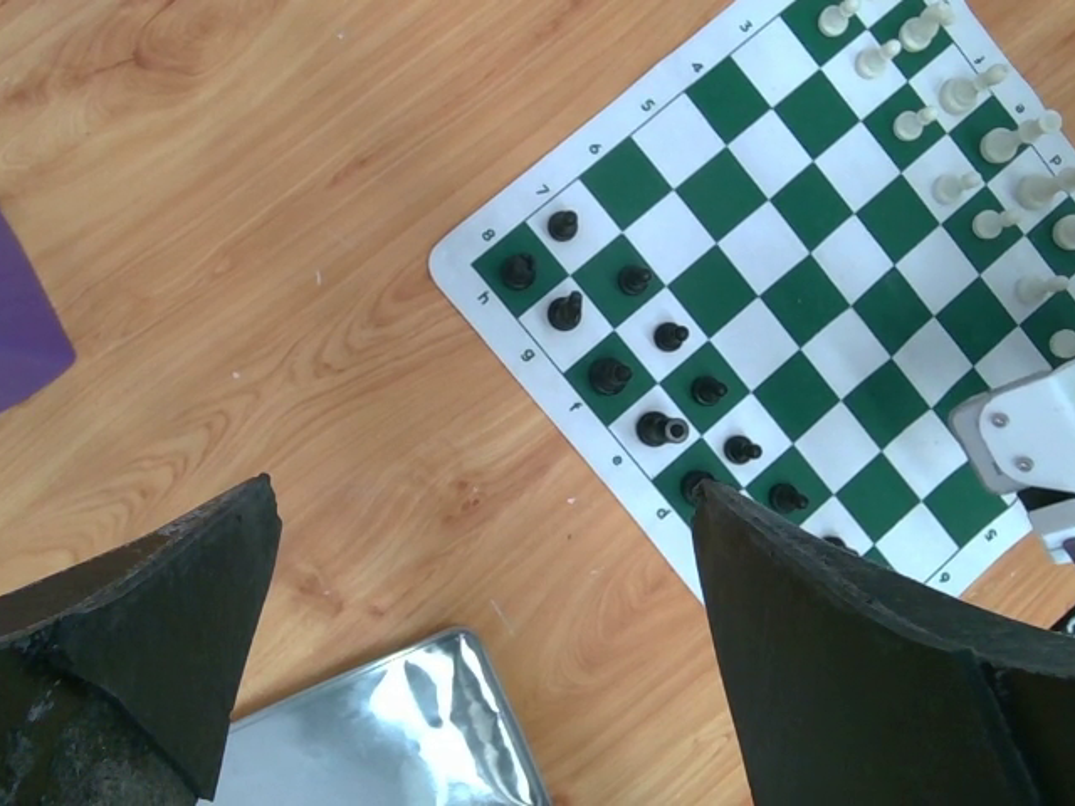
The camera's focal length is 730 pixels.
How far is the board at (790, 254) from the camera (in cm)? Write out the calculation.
Physical span ~ 33.6 cm
Endpoints: (645, 75), (1020, 537)
Span in the image = sqrt((1020 - 645)**2 + (537 - 75)**2) = 595 px
Depth = focal length * physical span / span in the image = 730 * 33.6 / 595 = 41.2 cm
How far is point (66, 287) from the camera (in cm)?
35.8
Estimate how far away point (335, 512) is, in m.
0.37
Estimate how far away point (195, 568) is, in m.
0.10
